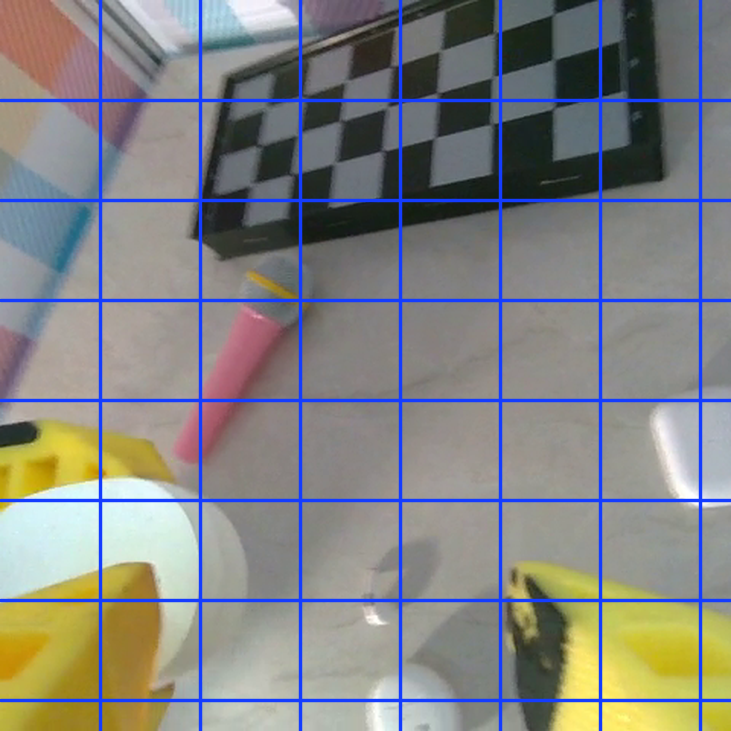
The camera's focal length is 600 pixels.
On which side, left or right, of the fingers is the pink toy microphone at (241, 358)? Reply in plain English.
Going by the photo, left.

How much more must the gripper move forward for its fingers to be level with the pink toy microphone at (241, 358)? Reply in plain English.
I'd say 34.7 centimeters.

